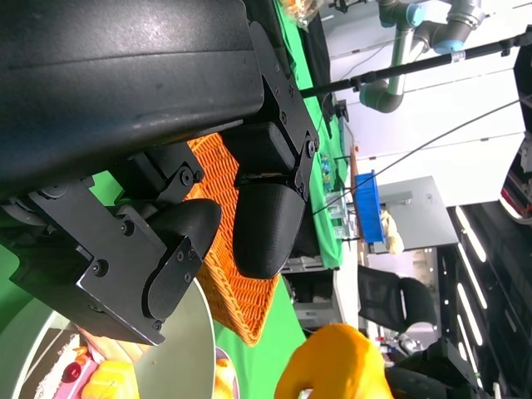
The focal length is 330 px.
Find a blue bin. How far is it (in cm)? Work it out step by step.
Location: (366, 194)
Edge pixels: (363, 173), (374, 241)
Size in pixels = sqrt((374 - 363)**2 + (241 - 173)**2) = 69 px
Actual size ~ 26.2 cm
Distance = focal length * actual size / size in pixels = 330 * 26.2 / 69 = 125.3 cm
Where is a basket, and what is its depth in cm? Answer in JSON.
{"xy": [235, 307], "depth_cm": 41.3}
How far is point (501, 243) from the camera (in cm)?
492.3
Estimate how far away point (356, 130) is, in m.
2.169
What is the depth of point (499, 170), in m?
2.155
